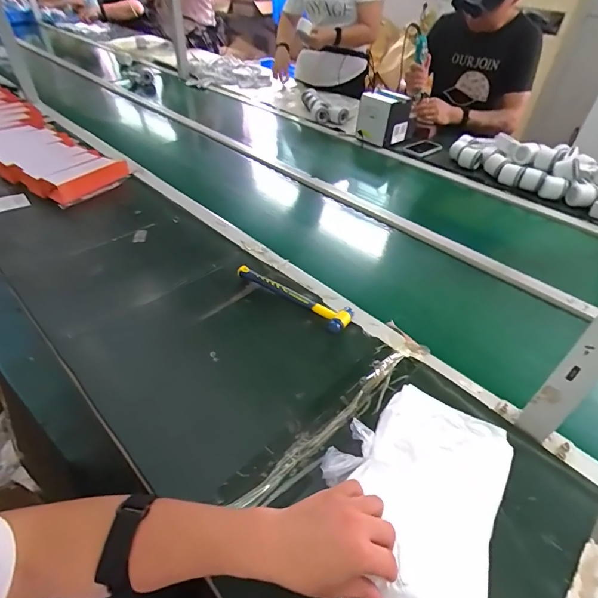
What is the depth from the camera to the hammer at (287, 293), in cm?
72.2
